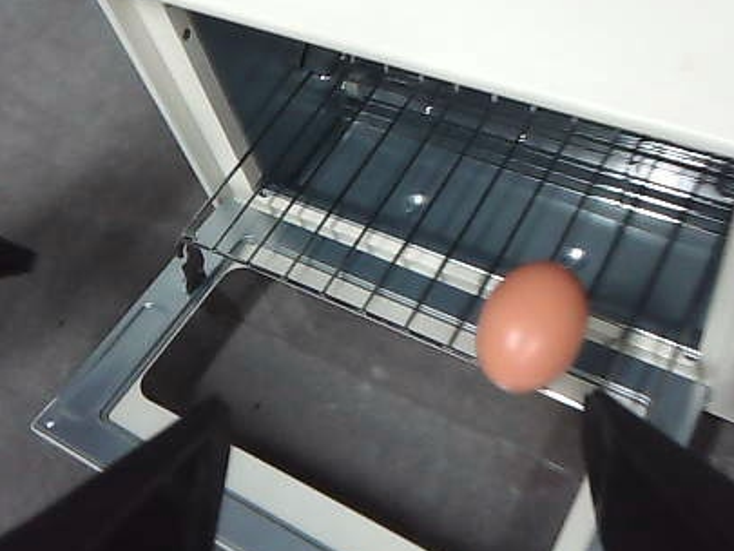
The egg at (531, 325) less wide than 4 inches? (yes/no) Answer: Yes.
